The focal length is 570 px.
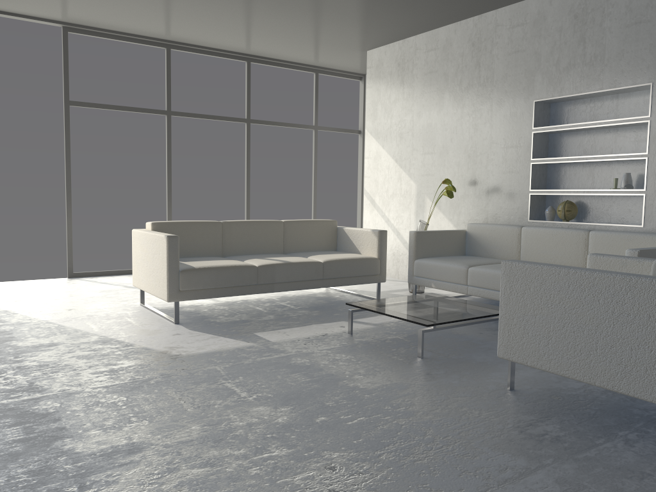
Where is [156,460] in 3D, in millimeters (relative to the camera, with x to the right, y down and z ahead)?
(-552, 692, 1830)

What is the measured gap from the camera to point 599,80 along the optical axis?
4178mm

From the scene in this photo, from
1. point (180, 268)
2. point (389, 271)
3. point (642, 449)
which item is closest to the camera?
point (642, 449)

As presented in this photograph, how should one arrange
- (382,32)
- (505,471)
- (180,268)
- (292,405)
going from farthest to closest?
(382,32)
(180,268)
(292,405)
(505,471)

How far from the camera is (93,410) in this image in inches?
88.3

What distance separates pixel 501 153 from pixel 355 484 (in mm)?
3832

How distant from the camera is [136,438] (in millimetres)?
1997

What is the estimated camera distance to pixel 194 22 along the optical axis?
17.8 feet

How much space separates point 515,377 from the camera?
2.75 metres

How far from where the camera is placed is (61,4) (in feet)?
16.3

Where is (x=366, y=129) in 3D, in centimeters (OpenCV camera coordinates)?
(43, -132, 643)

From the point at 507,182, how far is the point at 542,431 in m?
3.11

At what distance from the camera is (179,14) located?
5.19 metres

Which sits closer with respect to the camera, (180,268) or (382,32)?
(180,268)

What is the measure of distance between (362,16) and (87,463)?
450 centimetres

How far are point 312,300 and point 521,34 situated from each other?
2802 millimetres

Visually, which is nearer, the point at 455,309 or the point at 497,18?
the point at 455,309

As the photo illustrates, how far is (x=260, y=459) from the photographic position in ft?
6.07

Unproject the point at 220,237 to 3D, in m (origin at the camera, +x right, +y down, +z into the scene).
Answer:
(-0.86, -0.07, 4.54)

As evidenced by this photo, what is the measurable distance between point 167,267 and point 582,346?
254 centimetres

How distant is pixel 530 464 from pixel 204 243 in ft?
10.4

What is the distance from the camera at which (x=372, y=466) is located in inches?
71.5

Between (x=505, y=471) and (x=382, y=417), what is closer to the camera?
(x=505, y=471)
